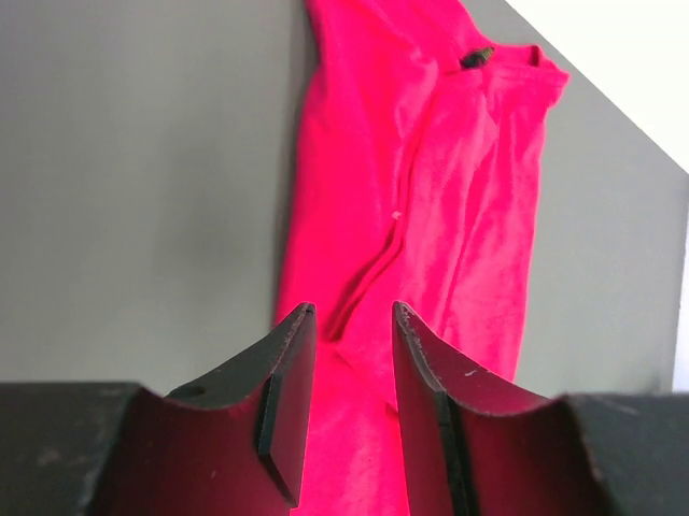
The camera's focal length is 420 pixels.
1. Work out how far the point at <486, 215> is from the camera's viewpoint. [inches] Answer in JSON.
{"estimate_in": 11.0}
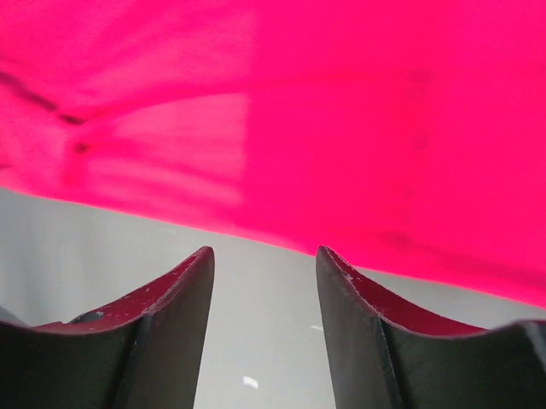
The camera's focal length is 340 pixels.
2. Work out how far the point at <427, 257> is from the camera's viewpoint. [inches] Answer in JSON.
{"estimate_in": 7.1}
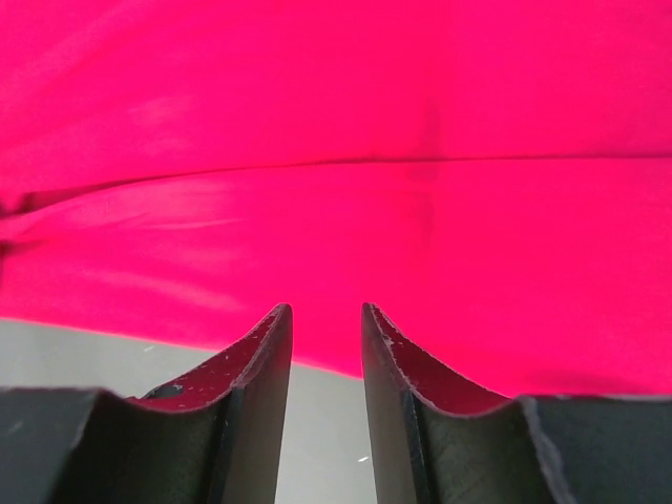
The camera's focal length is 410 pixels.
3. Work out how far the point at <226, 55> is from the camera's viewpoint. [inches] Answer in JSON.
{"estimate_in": 7.5}
